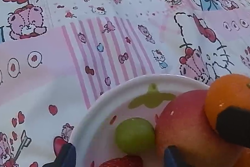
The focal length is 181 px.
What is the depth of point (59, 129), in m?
0.141
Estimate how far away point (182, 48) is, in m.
0.193
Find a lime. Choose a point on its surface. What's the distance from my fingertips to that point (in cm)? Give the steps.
Where the fingertips would meet: at (119, 149), depth ≈ 13.1 cm
Lime: at (134, 135), depth ≈ 14.2 cm
Forward = object depth - fingertip depth = 14.2 - 13.1 = 1.1 cm
Right of the fingertips ≈ 1.3 cm
Down from the fingertips ≈ -0.8 cm
Total distance = √(forward² + right² + down²) = √(1.1² + 1.3² + (-0.8)²) = 1.9 cm
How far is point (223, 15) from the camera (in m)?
0.232
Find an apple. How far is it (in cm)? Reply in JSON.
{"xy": [188, 130], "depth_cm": 11.4}
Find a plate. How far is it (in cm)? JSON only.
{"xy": [85, 125], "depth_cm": 14.1}
